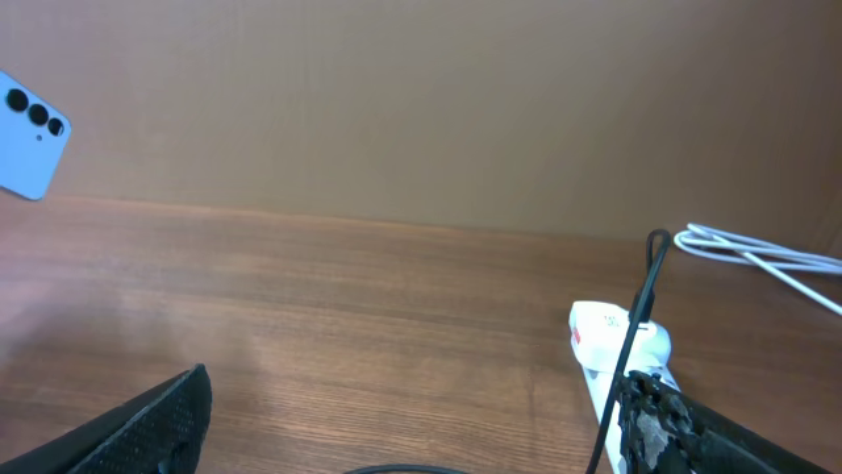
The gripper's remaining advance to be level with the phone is 22.2 cm.
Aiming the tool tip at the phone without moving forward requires 26.4 cm to the left and 2.1 cm up.
